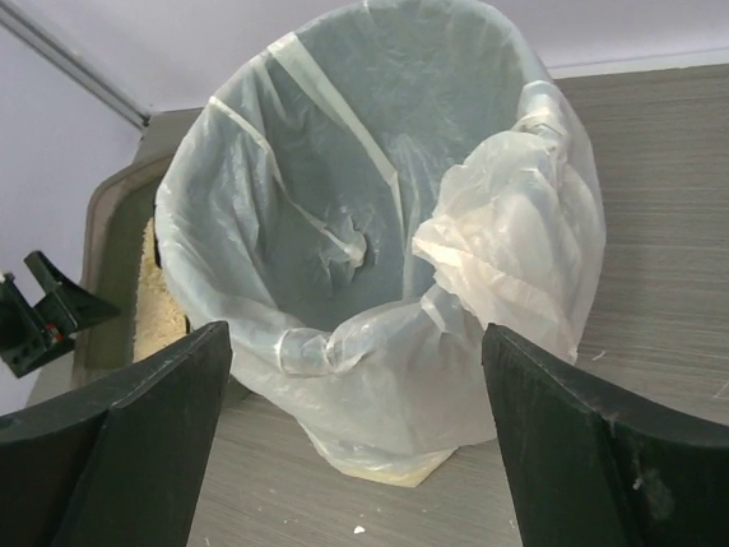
Please report the distance between the lens and the spot at (454, 254). Measure in inches. Round it. Number only.
Answer: 8
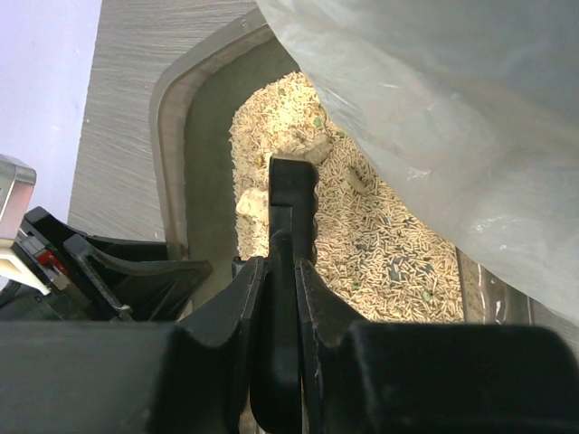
Please report the distance between the lens and the spot at (161, 306). Measure in inches. Round it. Number only.
Answer: 10
